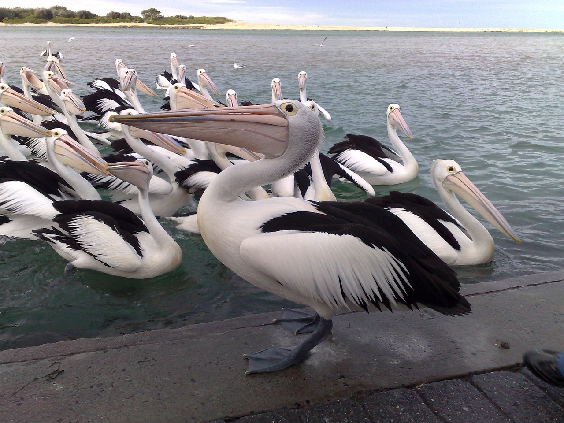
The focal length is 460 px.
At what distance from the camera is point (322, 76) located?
15.2m

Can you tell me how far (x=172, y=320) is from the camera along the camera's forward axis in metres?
3.11

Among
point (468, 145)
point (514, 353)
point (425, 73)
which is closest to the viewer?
point (514, 353)

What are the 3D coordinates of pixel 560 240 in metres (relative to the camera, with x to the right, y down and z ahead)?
(2.63, 0.28, 4.35)

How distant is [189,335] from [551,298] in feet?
6.53

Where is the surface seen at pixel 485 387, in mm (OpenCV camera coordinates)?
(857, 740, 1941)

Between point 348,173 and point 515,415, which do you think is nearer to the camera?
point 515,415

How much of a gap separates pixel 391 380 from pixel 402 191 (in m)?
4.06

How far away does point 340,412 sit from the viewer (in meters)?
1.82

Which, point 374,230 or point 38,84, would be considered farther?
point 38,84

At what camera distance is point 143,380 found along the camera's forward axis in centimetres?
196

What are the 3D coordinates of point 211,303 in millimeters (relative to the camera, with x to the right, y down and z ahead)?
(-510, 666, 3324)

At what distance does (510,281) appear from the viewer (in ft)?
9.24

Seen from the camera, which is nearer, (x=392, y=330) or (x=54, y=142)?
(x=392, y=330)

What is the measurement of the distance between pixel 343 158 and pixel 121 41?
2936 centimetres

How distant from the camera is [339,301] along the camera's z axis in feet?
6.74

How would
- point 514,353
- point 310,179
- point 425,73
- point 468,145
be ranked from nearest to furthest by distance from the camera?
point 514,353, point 310,179, point 468,145, point 425,73

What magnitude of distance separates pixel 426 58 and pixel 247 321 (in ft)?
72.9

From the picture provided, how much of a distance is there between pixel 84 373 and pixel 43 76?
22.4 feet

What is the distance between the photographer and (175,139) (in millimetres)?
5723

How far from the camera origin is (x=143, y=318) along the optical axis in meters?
3.13

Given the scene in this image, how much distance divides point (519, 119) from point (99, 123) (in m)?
7.79

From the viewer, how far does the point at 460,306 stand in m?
2.09
